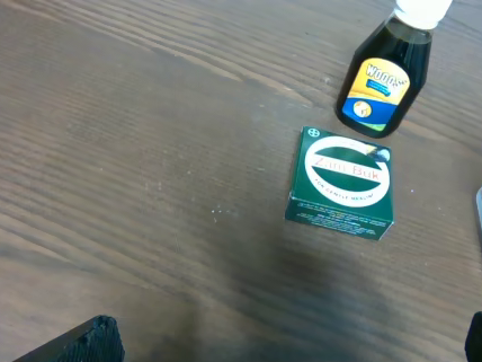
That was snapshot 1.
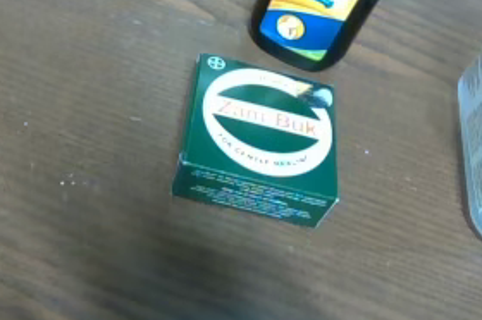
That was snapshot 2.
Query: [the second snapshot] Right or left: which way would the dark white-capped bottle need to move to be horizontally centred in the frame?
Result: Left
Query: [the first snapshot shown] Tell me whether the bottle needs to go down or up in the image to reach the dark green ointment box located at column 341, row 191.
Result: Down
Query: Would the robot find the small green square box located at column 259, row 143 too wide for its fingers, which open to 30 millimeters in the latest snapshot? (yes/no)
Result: Yes
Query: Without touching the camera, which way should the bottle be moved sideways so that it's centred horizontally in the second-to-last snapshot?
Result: Left
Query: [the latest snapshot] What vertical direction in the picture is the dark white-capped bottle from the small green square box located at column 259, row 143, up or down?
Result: Up
